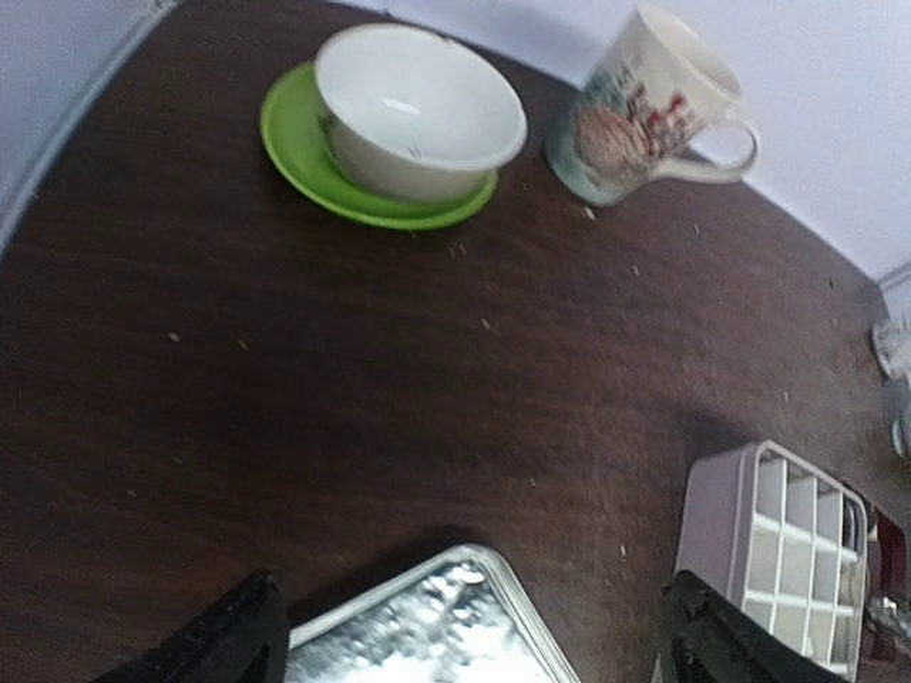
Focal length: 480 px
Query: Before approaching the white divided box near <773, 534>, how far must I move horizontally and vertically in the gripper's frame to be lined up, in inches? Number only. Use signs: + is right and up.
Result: (+7.3, -4.4)
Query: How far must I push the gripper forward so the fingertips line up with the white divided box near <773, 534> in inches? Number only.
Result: 4.4
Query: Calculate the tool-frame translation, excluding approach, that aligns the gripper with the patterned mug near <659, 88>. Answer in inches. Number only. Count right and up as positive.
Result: (+4.4, +5.2)
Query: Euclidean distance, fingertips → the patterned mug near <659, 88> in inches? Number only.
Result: 11.3
